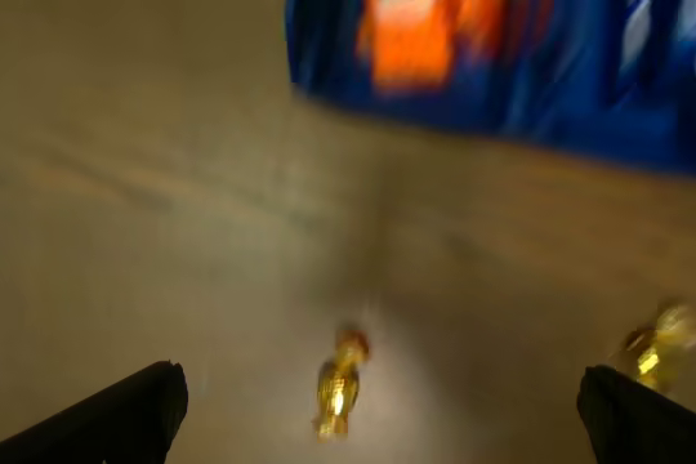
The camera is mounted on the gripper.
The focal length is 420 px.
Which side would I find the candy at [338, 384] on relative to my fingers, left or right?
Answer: left
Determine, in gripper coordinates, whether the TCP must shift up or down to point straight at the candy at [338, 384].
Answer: down
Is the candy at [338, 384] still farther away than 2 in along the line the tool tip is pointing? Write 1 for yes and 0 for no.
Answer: 1
